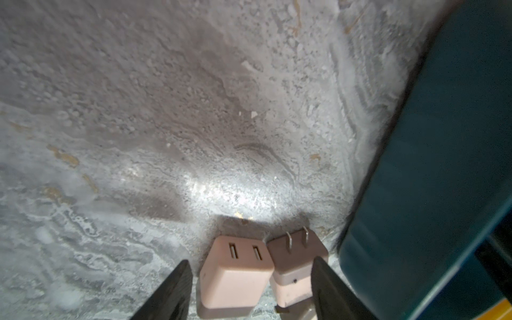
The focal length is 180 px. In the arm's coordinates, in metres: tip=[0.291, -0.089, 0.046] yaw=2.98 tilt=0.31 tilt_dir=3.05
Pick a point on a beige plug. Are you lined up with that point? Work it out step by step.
Beige plug: pixel (237, 270)
Where the gripper would land: (237, 221)
Gap right in the image ≈ -0.007 m
Gap up in the image ≈ -0.012 m
Image right, in the arm's axes = (cos(yaw), sin(yaw)) = (cos(2.98), sin(2.98)) = (-0.987, 0.161)
Image up, in the arm's axes = (-sin(yaw), cos(yaw)) = (-0.161, -0.987)
Move = gap right × image right + gap up × image up = -0.007 × (-0.987, 0.161) + (-0.012) × (-0.161, -0.987) = (0.009, 0.011) m
New position = tip + move = (0.291, -0.089) + (0.009, 0.011) = (0.300, -0.078) m
Length of the move = √(0.009² + 0.011²) = 0.014 m
Lined up (within 0.02 m)? 0.014 < 0.02, so yes
